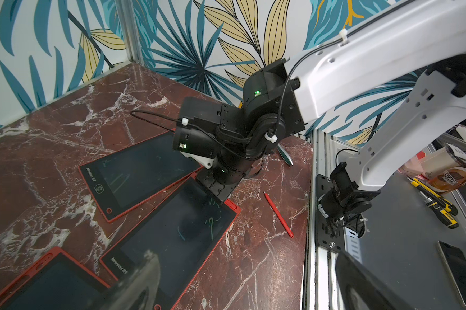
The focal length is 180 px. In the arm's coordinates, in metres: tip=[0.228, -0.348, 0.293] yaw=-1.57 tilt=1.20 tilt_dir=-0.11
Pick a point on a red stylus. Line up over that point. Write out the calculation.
Red stylus: at (273, 206)
Where the gripper would land: (204, 303)
Offset right in the image ≈ 0.140 m
Offset up in the image ≈ 0.179 m
Image right, in the arm's axes = (cos(yaw), sin(yaw)) = (cos(-1.57), sin(-1.57)) = (0.001, -1.000)
Image up, in the arm's axes = (-sin(yaw), cos(yaw)) = (1.000, 0.001)
Move = offset right · image right + offset up · image up = 0.140 · (0.001, -1.000) + 0.179 · (1.000, 0.001) = (0.179, -0.140) m
Target = tip + move = (0.228, -0.348) + (0.179, -0.140) = (0.407, -0.488) m
Length of the move = √(0.179² + (-0.140)²) = 0.227 m
Lined up to begin with (within 0.02 m)? 0.227 ≥ 0.02, so no
